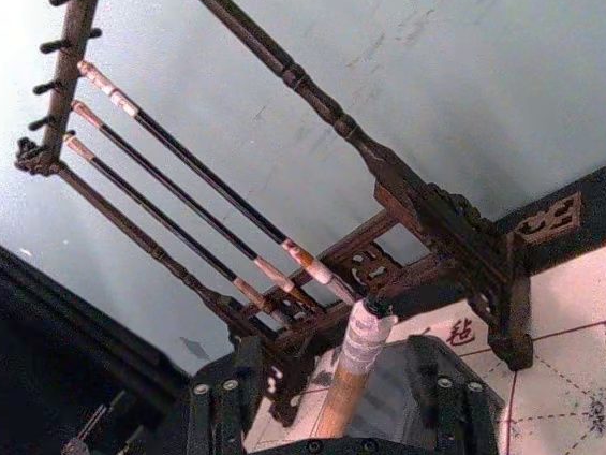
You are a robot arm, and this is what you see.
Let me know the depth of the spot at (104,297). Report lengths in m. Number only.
0.902

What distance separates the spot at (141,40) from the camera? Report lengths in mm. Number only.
407

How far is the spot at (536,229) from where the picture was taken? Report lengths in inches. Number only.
12.0

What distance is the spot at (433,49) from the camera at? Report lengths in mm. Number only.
300

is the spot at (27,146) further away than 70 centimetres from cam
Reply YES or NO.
NO.

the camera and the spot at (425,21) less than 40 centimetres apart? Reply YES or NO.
YES.

